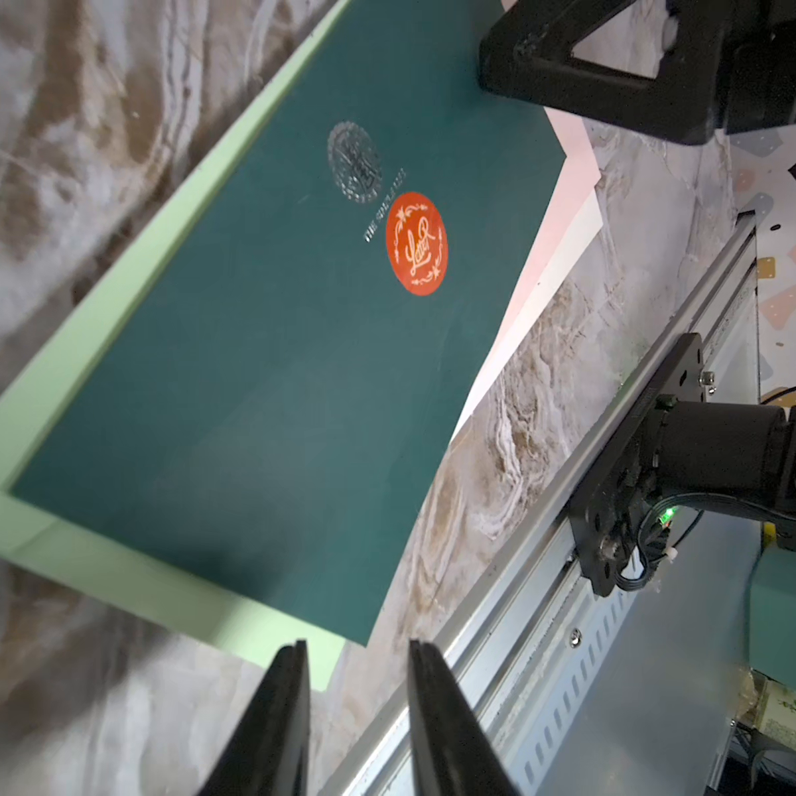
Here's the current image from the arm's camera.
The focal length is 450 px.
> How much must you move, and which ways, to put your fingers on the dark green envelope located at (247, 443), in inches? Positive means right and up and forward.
[-1.2, 1.2, 1.5]
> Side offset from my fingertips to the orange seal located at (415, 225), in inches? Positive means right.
0.7
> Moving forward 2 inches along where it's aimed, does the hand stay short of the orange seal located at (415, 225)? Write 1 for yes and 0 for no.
1
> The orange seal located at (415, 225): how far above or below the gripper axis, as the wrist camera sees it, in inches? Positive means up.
2.9
